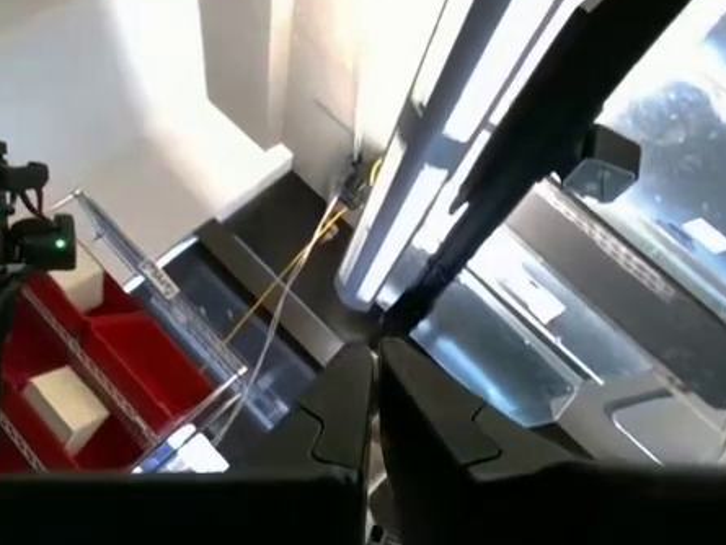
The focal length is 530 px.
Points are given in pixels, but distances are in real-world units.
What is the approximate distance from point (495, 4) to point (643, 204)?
2.712 ft

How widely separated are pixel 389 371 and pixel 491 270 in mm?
2421

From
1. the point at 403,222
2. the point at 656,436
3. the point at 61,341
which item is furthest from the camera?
the point at 656,436

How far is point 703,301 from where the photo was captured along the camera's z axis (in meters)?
1.678

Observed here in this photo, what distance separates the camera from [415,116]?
4.629 feet

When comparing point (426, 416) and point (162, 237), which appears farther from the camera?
point (162, 237)

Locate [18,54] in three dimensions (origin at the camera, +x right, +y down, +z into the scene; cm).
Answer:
(-179.4, -113.6, 260.3)

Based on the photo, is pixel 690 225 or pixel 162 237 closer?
pixel 690 225

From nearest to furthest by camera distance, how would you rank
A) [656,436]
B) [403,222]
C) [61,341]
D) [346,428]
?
[346,428] → [403,222] → [61,341] → [656,436]

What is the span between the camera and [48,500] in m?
0.032

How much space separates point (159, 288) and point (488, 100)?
77.14 inches

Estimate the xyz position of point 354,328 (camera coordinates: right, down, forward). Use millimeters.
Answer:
(-59, 363, 3417)

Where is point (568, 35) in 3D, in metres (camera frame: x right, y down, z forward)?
(0.134, -0.155, 0.352)

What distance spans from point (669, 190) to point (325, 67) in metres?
2.100

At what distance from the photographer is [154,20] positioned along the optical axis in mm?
3148

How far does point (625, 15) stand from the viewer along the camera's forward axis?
331mm

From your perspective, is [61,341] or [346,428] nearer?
[346,428]

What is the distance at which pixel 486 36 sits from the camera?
1067 millimetres

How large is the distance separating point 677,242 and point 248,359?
247.9cm

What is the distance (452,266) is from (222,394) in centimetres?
208.3

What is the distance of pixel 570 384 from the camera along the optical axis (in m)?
2.542

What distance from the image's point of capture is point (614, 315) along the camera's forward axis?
194.4 centimetres

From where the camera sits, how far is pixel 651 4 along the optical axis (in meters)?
0.325
